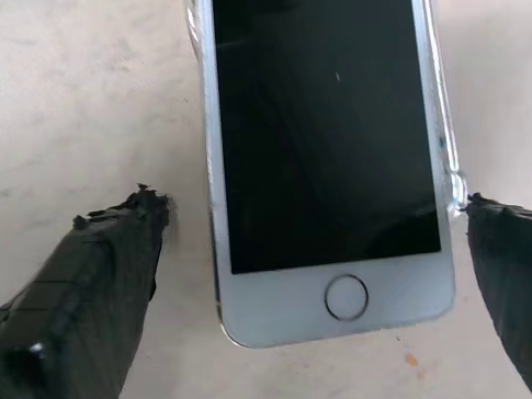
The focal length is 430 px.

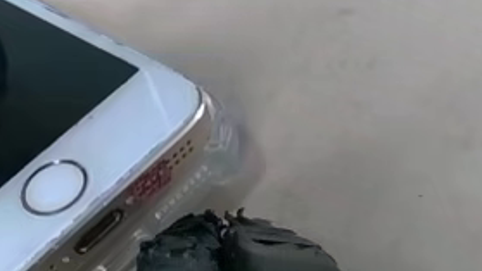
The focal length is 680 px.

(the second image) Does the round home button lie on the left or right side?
left
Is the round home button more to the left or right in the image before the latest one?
right
